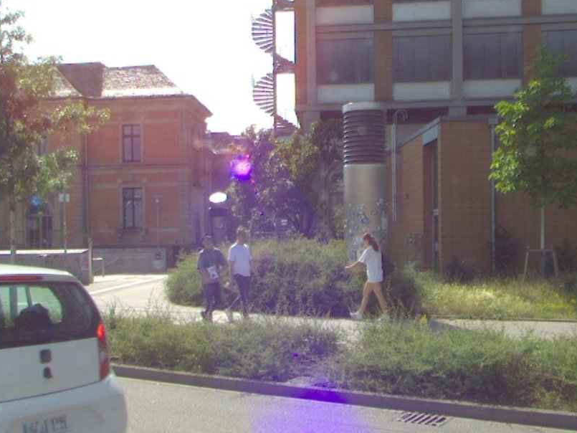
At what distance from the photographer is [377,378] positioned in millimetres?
7716

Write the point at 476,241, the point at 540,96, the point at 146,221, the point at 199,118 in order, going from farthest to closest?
the point at 199,118
the point at 146,221
the point at 476,241
the point at 540,96

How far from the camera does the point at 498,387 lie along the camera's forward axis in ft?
24.3

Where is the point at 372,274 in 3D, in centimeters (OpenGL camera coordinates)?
(159, -107, -1332)

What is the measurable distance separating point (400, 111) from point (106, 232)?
25556mm

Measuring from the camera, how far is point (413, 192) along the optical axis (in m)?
25.9

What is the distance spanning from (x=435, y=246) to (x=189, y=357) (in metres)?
16.2

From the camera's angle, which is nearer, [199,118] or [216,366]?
[216,366]

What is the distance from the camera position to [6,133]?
11951 mm

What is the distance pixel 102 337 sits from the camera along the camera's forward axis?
14.9ft

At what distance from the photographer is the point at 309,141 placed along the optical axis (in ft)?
106

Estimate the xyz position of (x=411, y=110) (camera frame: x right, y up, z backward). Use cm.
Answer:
(575, 478, -3369)

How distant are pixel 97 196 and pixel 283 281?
112 feet

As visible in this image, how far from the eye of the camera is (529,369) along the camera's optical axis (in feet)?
25.5

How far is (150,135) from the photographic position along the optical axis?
4678 centimetres

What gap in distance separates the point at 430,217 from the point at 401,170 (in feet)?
14.9

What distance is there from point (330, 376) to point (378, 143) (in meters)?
7.83

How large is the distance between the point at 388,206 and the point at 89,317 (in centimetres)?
1115

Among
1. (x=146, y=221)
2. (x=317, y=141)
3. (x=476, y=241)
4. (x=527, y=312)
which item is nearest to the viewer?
(x=527, y=312)

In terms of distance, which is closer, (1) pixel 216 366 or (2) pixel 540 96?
(1) pixel 216 366

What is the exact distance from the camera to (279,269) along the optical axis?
623 inches

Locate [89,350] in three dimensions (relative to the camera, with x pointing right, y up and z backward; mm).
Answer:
(-1221, -793, -4251)
